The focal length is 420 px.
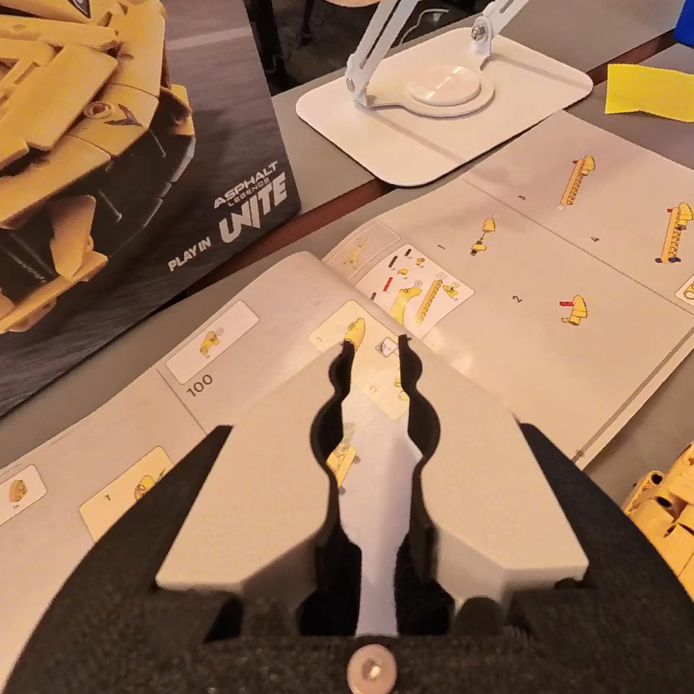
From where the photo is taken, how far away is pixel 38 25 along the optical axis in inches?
6.98

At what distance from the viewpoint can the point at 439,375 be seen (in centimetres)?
11.1

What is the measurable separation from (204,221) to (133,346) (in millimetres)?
85

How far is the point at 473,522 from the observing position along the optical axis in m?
0.068

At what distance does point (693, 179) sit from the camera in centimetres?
28.6

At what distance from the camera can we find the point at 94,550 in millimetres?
69

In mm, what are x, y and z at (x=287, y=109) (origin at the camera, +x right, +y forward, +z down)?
(-49, 395, -205)

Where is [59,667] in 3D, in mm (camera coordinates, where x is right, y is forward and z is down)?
(-36, 53, 41)

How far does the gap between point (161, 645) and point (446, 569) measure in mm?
43

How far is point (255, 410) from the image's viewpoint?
0.100 m

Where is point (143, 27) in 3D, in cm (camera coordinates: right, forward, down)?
(-8.4, 19.9, -13.3)

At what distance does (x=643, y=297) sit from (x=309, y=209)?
227 mm

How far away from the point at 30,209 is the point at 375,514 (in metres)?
0.200

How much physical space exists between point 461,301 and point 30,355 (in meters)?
0.230

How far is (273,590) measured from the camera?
0.063 meters

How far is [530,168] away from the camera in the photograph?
31.2cm

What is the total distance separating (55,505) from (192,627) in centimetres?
19.3

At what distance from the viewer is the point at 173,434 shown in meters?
0.216
